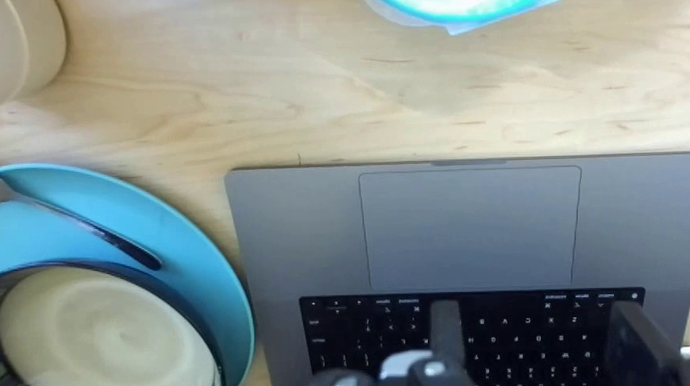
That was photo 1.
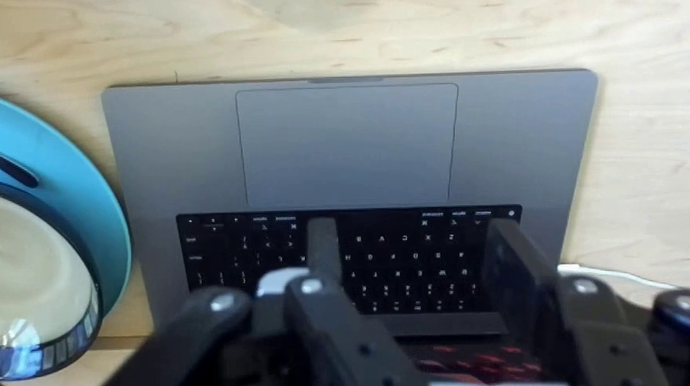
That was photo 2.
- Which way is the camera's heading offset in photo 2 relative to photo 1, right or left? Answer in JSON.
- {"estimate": "right"}
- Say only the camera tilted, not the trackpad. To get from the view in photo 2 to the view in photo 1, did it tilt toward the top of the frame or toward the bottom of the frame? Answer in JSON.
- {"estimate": "toward the top of the frame"}
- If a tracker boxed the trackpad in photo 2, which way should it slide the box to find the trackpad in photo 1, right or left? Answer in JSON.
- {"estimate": "right"}
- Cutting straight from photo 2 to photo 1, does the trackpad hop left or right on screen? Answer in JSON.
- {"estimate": "right"}
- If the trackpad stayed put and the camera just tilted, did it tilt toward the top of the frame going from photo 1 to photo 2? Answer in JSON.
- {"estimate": "no"}
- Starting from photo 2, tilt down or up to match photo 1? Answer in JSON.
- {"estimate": "up"}
